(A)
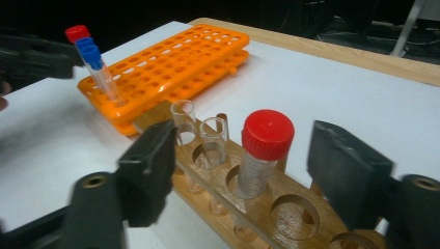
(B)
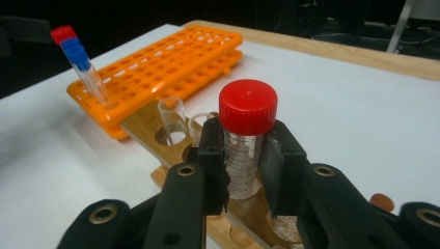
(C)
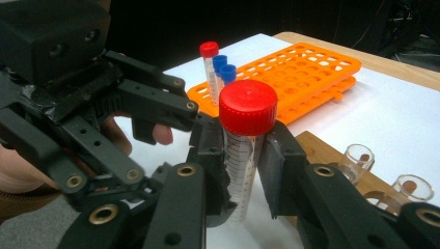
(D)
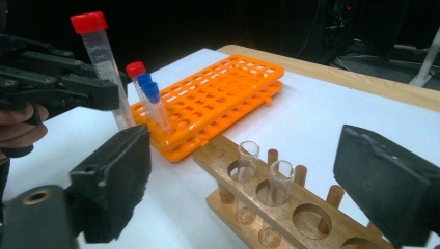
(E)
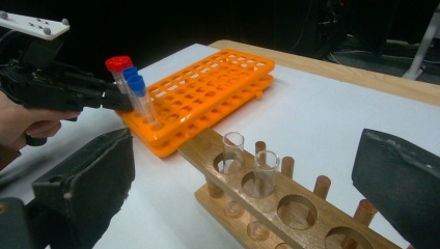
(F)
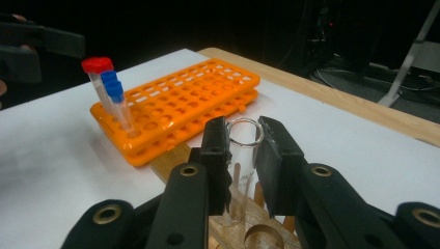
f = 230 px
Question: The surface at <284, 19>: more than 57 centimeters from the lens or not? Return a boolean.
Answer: True

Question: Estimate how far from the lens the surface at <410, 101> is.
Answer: 148.2 centimeters

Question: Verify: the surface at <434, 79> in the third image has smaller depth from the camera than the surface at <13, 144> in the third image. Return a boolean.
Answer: False

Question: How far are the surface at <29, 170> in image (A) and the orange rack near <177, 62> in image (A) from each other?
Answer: 22.8 centimeters

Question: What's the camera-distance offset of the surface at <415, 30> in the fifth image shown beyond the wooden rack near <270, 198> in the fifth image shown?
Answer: 153.0 centimeters

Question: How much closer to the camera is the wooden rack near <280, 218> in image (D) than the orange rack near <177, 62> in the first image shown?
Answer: 17.8 centimeters

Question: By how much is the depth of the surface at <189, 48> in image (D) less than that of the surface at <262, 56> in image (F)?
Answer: 23.0 centimeters

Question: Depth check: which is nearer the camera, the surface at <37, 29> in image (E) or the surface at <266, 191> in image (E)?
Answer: The surface at <266, 191> in image (E)

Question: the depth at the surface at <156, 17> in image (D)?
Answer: 112.8 centimeters

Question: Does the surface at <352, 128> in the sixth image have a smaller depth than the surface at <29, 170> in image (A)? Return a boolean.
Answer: False

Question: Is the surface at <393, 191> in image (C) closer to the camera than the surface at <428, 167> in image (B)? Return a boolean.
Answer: True

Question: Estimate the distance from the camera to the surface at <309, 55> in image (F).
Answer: 166.8 centimeters

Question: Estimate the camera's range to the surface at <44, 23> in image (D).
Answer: 74.9 centimeters

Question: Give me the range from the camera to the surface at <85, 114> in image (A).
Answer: 34.0 centimeters

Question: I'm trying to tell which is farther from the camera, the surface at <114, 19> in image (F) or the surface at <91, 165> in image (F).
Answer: The surface at <114, 19> in image (F)

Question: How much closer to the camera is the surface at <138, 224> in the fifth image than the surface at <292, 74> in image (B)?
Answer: 10.3 centimeters

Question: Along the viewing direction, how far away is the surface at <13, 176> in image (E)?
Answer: 31.8 centimeters

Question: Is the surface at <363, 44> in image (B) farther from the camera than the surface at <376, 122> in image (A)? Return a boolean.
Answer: True

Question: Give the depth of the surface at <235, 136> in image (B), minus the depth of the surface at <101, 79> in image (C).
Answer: -6.3 centimeters

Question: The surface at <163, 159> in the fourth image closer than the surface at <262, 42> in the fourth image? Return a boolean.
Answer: True

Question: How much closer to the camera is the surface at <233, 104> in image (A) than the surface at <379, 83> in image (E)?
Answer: 8.5 centimeters

